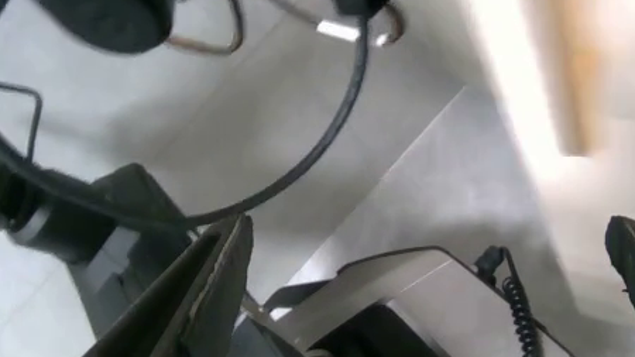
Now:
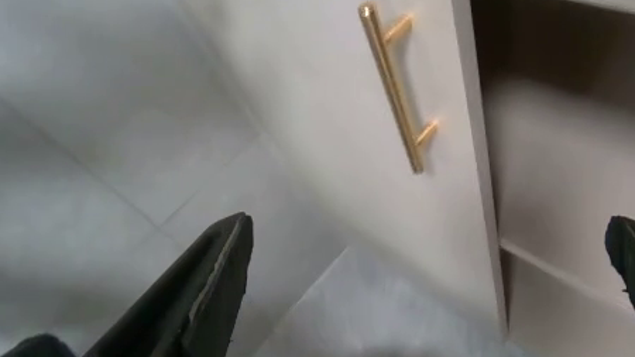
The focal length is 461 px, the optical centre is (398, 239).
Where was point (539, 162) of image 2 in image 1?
out of view
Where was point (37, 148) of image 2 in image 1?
out of view
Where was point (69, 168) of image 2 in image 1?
out of view
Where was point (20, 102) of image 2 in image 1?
out of view
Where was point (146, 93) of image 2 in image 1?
out of view
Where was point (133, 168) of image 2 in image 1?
out of view
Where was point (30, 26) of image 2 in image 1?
out of view
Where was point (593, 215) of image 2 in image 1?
out of view
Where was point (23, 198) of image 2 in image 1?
out of view
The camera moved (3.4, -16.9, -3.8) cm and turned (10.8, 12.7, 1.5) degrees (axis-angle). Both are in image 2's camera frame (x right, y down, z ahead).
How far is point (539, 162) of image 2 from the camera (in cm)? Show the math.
Match in image 1: out of view, so can't triangulate
Estimated depth ≈ 50.2 cm
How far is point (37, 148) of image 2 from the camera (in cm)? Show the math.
Match in image 1: out of view, so can't triangulate
Estimated depth ≈ 51.3 cm
